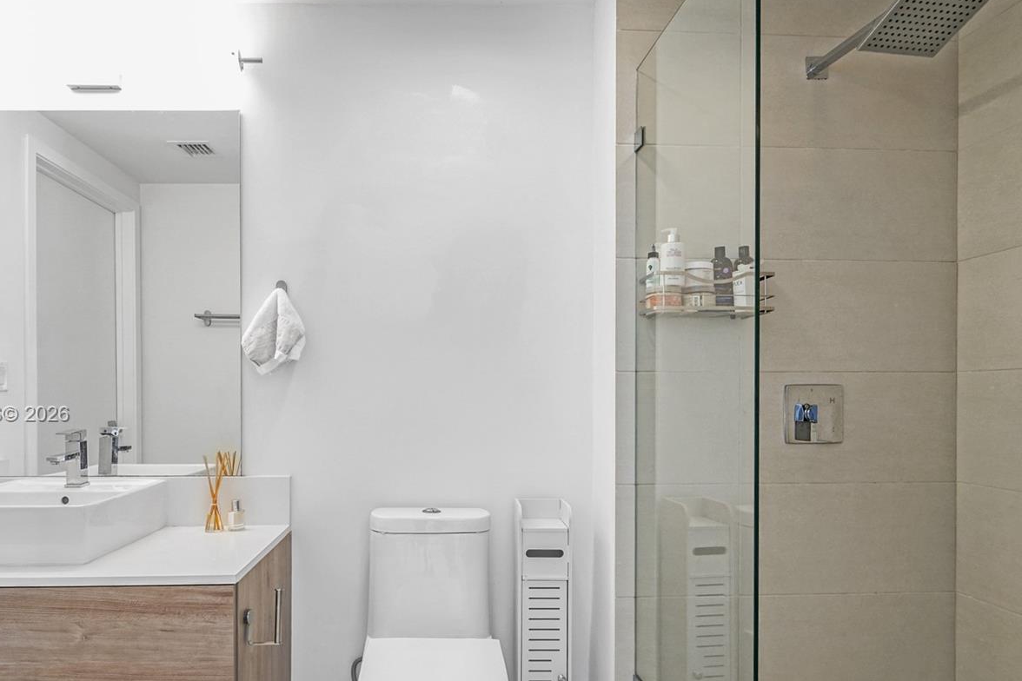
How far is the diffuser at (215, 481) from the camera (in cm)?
169.5
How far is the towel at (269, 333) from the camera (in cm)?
173.5
